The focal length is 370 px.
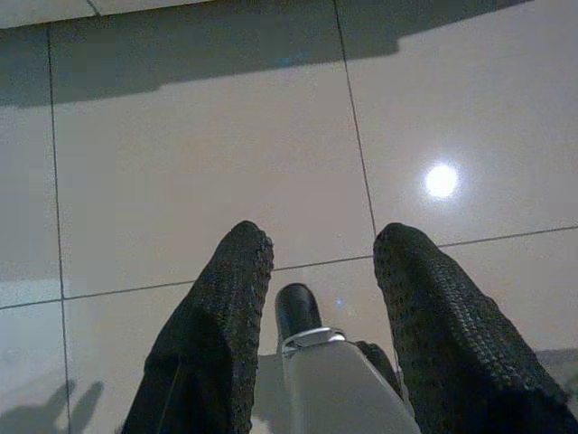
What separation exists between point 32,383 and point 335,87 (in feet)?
2.51

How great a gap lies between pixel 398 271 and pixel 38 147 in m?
0.79

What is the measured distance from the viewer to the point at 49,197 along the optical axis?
0.68m

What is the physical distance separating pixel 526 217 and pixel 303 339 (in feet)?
1.68

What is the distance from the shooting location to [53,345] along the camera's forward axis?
0.66 meters

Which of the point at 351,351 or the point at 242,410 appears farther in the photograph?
the point at 351,351

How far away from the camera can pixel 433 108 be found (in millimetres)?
685

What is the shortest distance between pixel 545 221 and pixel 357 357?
567mm

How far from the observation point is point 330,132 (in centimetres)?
68.1

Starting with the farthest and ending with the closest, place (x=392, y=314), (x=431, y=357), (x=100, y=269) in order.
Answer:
(x=100, y=269), (x=392, y=314), (x=431, y=357)

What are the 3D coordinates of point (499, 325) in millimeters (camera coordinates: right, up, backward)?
(36, -19, -64)

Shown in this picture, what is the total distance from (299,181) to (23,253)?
51.0cm

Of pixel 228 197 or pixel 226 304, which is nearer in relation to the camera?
pixel 226 304

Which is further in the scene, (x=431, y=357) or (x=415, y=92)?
(x=415, y=92)

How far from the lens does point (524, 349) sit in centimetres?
6.1

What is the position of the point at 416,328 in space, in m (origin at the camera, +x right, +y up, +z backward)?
(0.025, -0.023, -0.074)

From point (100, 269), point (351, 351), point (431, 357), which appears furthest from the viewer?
point (100, 269)

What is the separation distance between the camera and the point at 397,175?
0.67 meters

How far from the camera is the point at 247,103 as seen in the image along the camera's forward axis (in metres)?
0.69

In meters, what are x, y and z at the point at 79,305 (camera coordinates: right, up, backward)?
(-0.387, -0.161, -0.665)

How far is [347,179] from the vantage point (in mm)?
671

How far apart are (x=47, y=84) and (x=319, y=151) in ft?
1.81

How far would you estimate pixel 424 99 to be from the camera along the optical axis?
68.7cm
